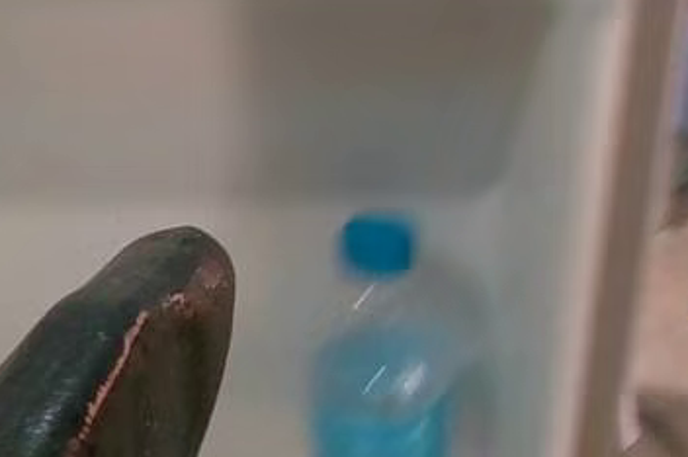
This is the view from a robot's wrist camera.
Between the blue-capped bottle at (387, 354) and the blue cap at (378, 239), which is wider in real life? blue-capped bottle
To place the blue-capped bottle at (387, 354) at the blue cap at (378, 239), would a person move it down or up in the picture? up
